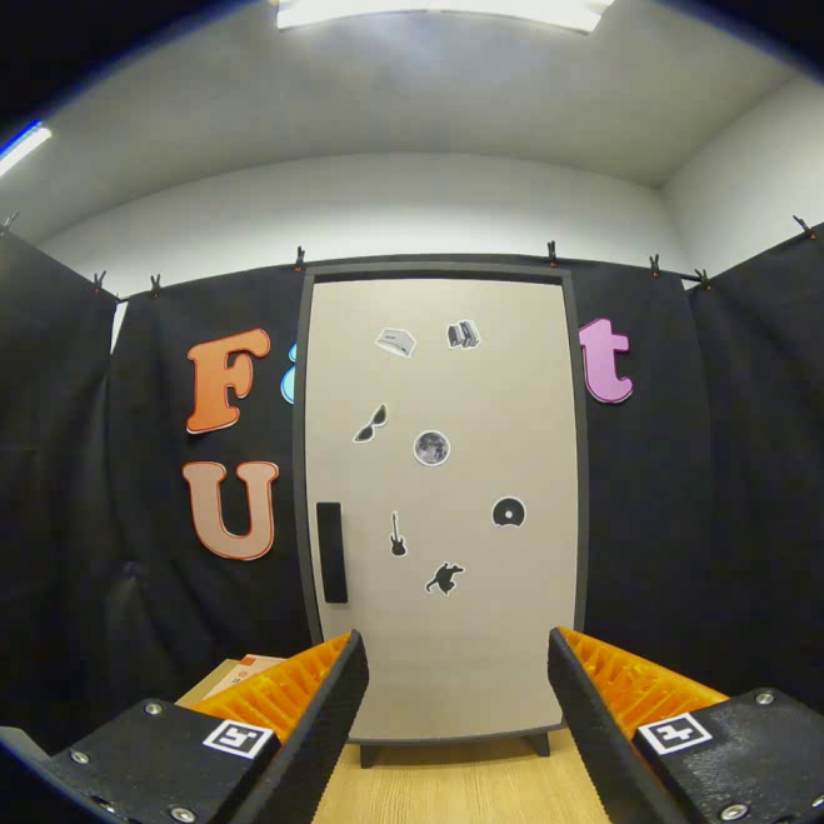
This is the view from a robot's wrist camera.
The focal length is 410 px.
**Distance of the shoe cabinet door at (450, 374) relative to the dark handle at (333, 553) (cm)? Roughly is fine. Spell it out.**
Thirty-one centimetres.

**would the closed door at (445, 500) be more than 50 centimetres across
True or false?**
False.

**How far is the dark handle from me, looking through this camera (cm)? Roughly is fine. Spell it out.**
Forty-nine centimetres.

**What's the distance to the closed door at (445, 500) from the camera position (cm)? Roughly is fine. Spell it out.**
Fifty-two centimetres.

